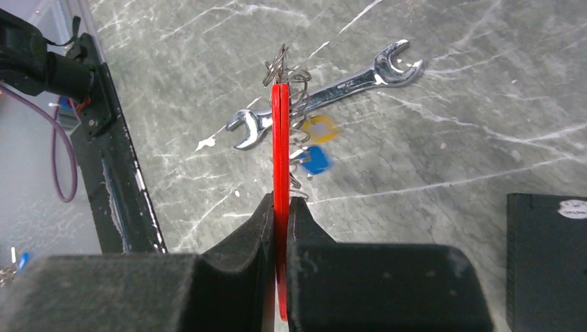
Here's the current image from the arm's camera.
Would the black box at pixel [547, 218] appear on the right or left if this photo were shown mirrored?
left
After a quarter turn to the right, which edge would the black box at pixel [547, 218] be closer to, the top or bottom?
bottom
